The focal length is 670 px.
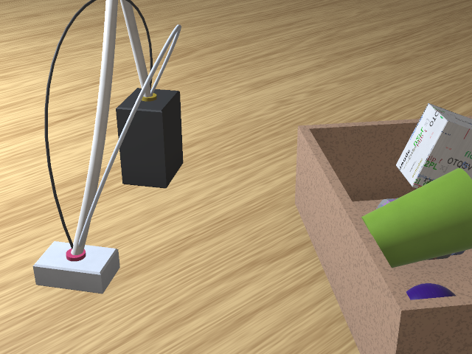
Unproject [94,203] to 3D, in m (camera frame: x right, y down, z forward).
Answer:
(-0.159, 0.030, 0.755)

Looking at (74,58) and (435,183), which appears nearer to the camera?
(435,183)

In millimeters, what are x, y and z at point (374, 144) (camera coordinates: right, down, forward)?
(190, -45, 922)

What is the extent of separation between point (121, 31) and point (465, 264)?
4.132 feet

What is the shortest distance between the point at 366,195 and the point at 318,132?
0.418 ft

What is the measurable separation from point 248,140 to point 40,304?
1.685 ft

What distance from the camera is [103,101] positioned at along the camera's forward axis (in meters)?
0.751

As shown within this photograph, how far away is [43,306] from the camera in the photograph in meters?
0.754

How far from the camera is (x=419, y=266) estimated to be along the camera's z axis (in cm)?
81.4

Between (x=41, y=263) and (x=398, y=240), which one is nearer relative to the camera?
(x=398, y=240)

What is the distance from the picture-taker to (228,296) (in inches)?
30.22

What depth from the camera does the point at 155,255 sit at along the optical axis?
84.4 centimetres

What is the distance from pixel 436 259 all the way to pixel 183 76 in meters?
0.807

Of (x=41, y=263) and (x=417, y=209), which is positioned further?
(x=41, y=263)

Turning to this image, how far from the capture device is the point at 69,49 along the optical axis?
5.439ft

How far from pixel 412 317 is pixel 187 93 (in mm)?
899

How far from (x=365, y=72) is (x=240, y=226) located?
2.338 ft

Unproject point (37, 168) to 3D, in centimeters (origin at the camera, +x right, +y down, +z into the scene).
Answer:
(-31.6, -1.3, 106.6)

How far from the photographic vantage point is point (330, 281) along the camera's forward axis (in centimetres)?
78.7

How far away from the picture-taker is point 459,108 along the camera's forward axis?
1293 millimetres

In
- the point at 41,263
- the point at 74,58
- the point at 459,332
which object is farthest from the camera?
the point at 74,58

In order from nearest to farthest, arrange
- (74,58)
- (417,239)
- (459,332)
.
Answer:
(459,332)
(417,239)
(74,58)

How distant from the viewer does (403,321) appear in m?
0.560
